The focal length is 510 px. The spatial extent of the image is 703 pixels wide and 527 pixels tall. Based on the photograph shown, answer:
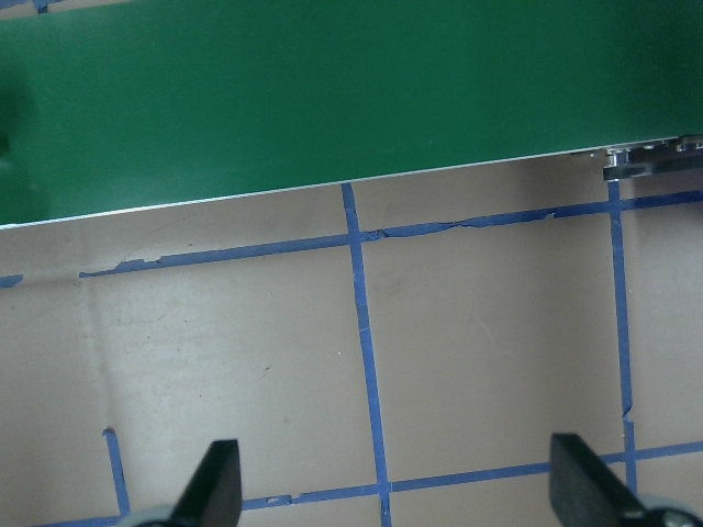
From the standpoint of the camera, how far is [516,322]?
0.47 m

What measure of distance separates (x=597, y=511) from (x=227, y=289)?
0.39 metres

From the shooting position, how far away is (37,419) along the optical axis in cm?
47.2

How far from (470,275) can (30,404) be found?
1.389 ft

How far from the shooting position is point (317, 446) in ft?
1.58

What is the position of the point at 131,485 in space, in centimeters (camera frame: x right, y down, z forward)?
(-21.0, 21.0, 48.1)

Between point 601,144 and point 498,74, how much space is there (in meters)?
0.09

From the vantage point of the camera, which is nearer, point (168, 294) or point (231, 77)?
point (231, 77)

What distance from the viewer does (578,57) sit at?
378 mm

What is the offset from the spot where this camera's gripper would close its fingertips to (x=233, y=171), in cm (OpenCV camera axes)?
(-10.2, -12.7, 22.3)

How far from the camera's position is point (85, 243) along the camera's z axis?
17.95 inches

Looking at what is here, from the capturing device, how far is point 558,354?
47.5 cm

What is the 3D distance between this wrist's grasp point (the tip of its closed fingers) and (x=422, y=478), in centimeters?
36.1

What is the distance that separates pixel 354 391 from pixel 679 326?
1.013ft

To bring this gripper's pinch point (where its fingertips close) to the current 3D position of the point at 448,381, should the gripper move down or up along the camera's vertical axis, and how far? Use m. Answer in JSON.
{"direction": "down", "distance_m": 0.052}

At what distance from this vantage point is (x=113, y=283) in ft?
1.51

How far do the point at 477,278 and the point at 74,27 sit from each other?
38.0 cm

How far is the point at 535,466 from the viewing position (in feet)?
1.59

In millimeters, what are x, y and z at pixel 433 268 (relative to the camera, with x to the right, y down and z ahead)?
(72, 4, 464)

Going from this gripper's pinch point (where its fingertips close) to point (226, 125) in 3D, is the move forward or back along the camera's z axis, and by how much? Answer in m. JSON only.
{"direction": "forward", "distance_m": 0.221}

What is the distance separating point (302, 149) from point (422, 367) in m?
0.23

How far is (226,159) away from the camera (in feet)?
1.26

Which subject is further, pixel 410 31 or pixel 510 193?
pixel 510 193

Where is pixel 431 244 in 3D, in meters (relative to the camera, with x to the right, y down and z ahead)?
(0.070, -0.018, 0.462)

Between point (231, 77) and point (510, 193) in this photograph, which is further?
point (510, 193)
